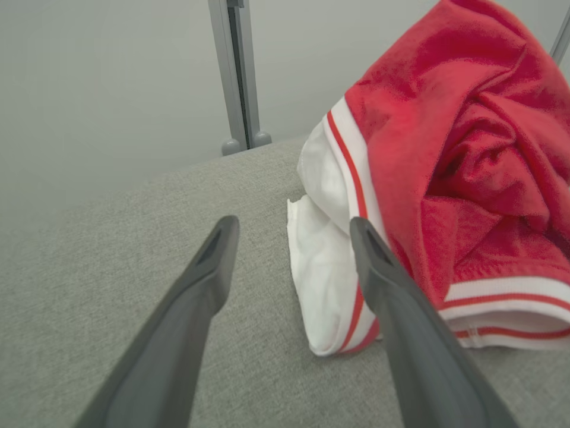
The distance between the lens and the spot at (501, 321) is 114 mm.
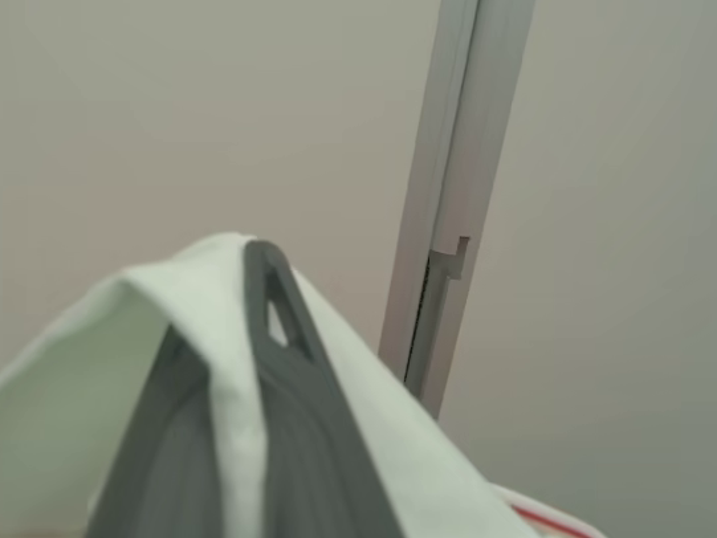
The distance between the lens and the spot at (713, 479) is 676 mm.
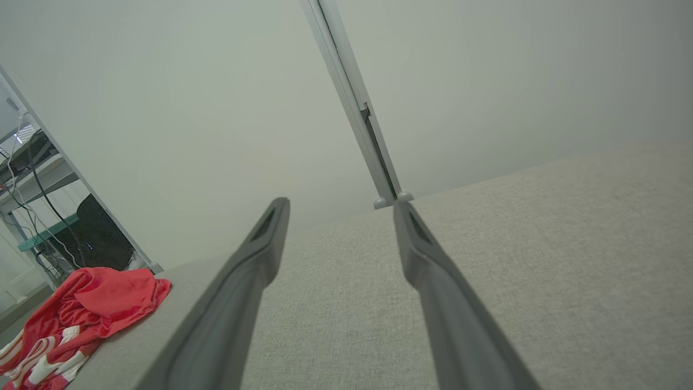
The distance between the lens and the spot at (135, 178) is 860 mm.
